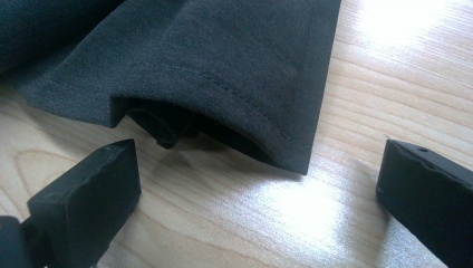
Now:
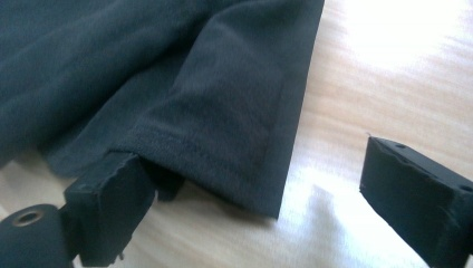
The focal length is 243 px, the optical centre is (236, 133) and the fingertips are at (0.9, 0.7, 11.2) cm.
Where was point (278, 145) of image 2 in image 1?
[307, 89]
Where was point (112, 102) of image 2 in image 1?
[105, 22]
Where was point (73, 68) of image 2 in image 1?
out of view
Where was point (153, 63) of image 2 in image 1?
out of view
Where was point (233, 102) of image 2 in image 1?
[253, 31]
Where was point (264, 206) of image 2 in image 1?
[293, 157]
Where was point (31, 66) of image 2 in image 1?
out of view
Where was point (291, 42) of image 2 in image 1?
out of view
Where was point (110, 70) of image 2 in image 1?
out of view
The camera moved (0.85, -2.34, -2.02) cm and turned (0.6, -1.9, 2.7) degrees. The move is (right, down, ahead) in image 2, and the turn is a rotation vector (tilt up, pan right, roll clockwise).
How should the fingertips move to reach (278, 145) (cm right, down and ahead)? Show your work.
Match in image 1: (307, 89)
Lens distortion: small
Corrected for the turn = (307, 89) rotated by (-0.6, 1.9, -2.7) degrees = (314, 88)
Shift in y = 88 − 145 = -57 px
Pixels from centre = 88 − 133 = -45 px
Depth = (focal length × move down − pixels from centre × move ahead) / shift = (243 × (-2.34) − (-45) × (-2.02)) / (-57) = (-568.62 − 90.9) / (-57) = -659.52 / (-57) = 11.6 cm
Right of the camera = (x − centre x) × depth / focal length = (278 − 236) × 11.6 / 243 = 2.0 cm
Down from the camera = (y − centre y) × depth / focal length = (145 − 133) × 11.6 / 243 = 0.6 cm
Offset = (right, down, depth) − fingertips = (2.0, 0.6, 11.6) − (0.9, 0.7, 11.2) = (1.1, -0.1, 0.4) cm
Would closing now pinch that exact spot? yes
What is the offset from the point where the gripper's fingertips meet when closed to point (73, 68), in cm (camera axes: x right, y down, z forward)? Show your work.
Match in image 1: out of view, so can't triangulate
Estimated depth ≈ 12.5 cm
Right of the camera = (x − centre x) × depth / focal length = (73 − 236) × 12.5 / 243 = -8.4 cm
Down from the camera = (y − centre y) × depth / focal length = (68 − 133) × 12.5 / 243 = -3.3 cm
Offset = (right, down, depth) − fingertips = (-8.4, -3.3, 12.5) − (0.9, 0.7, 11.2) = (-9.3, -4.0, 1.3) cm
Would closing now pinch that exact spot? no
